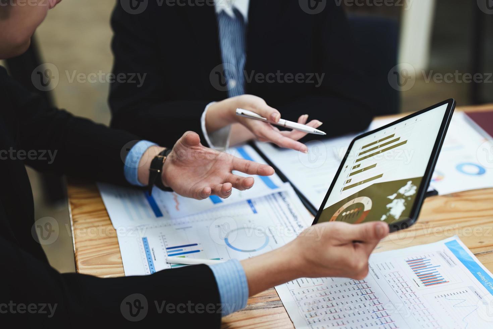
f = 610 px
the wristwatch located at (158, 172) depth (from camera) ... 96.5 centimetres
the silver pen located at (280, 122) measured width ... 1.0 centimetres
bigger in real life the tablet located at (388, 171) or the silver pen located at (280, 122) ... The tablet
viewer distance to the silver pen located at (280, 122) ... 96.8 centimetres
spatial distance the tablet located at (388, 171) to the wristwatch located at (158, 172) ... 37.1 centimetres
